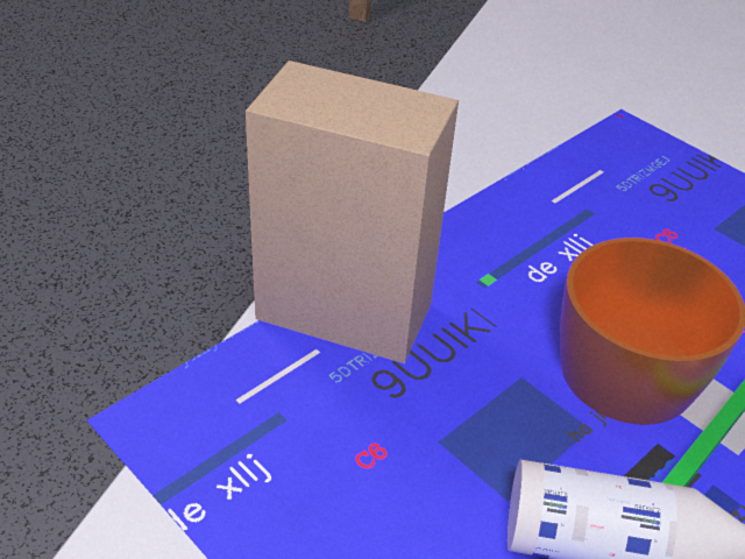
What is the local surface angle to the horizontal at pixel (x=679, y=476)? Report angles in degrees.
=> 1
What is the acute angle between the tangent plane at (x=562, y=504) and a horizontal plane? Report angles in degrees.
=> 25
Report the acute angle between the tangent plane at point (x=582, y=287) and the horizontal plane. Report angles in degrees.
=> 84
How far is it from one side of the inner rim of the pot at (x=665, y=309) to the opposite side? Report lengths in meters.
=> 0.126
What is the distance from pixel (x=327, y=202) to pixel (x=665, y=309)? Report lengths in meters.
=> 0.312
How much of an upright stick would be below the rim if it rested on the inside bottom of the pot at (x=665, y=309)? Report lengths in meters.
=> 0.081
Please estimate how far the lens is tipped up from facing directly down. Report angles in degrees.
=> 47
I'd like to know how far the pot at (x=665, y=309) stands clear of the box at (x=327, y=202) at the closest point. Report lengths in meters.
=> 0.107
